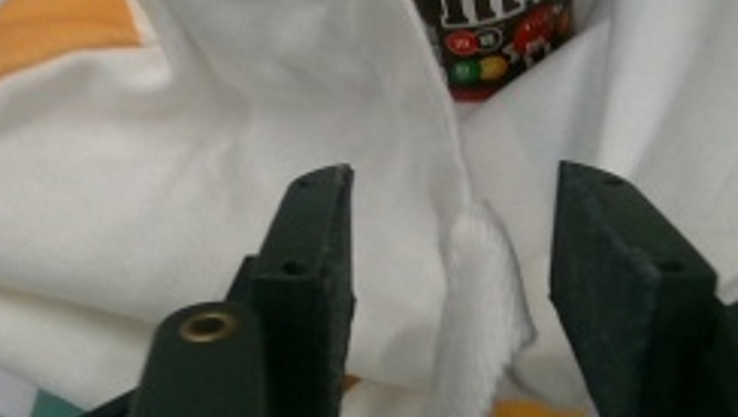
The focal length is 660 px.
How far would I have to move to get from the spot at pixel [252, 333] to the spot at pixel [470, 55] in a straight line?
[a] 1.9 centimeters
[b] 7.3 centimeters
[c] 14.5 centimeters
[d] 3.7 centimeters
[c] 14.5 centimeters
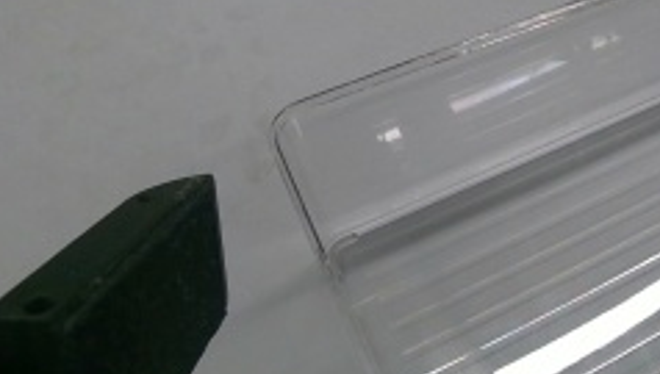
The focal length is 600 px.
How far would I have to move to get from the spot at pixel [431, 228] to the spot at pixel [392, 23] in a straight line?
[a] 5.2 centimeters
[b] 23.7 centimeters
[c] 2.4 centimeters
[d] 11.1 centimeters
[d] 11.1 centimeters
